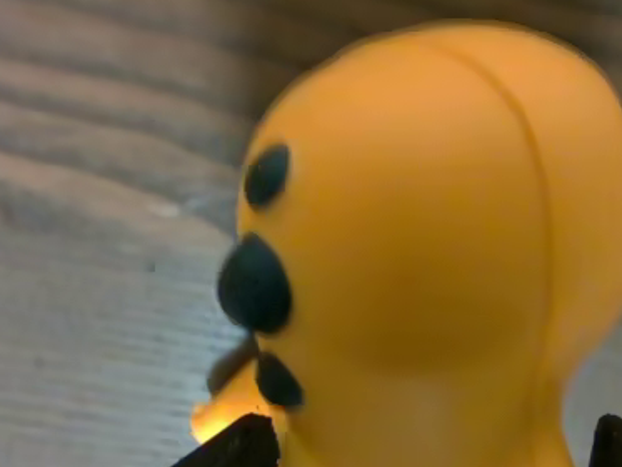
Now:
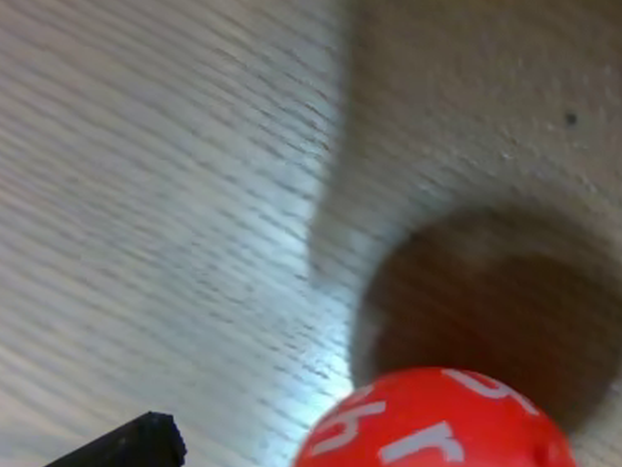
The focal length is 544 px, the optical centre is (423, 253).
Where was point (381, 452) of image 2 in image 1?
out of view
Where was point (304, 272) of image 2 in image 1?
out of view
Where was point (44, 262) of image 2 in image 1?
out of view
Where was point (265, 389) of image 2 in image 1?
out of view
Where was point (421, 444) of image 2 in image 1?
out of view
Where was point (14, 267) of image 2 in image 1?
out of view
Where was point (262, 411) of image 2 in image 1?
out of view
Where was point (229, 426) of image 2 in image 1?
out of view
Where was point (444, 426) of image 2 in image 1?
out of view
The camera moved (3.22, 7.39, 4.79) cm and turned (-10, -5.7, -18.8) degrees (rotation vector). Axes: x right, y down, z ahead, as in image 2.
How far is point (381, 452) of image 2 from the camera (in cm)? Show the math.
Same point in image 1: out of view, so can't triangulate
Depth ≈ 9.3 cm
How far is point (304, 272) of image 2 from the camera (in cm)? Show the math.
Same point in image 1: out of view, so can't triangulate
Depth ≈ 12.7 cm
